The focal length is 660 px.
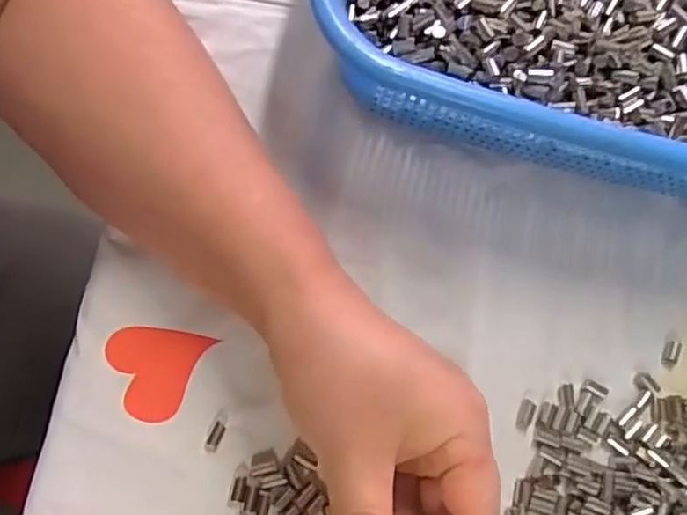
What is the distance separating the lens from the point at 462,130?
31.2 cm

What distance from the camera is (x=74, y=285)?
0.456 meters

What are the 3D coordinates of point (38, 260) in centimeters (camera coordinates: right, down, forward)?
(-21.3, 0.2, 45.1)

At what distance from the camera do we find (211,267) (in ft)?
0.848

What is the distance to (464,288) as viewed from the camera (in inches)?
12.21

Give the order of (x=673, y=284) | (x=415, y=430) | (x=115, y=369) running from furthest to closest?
1. (x=673, y=284)
2. (x=115, y=369)
3. (x=415, y=430)

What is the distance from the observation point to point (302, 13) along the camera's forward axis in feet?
1.103

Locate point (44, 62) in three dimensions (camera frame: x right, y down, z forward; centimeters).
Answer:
(-11.7, -7.7, 25.6)

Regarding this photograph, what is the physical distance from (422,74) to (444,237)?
0.281ft

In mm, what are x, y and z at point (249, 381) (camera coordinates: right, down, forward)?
(-42, 55, 291)

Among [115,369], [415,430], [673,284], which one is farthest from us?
[673,284]

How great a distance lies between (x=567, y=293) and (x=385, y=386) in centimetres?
12.7

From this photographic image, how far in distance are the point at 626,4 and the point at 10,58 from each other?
27.0 centimetres

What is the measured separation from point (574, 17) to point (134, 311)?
0.789 feet

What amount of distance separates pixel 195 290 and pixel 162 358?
0.034m

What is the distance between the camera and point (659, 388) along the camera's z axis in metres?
0.312

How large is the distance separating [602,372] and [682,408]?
0.038m

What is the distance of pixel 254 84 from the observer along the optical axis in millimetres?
327

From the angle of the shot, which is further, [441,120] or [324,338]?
[441,120]

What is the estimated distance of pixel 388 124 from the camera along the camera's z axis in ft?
1.068

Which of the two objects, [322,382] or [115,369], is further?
[115,369]

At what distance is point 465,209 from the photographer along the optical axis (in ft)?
1.051

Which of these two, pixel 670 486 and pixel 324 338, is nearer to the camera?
pixel 324 338
